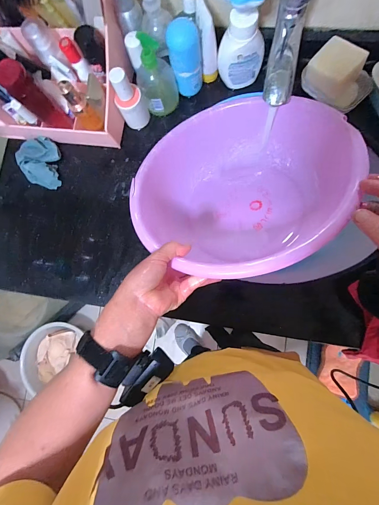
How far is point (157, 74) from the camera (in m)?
0.459
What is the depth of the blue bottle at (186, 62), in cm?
48.7
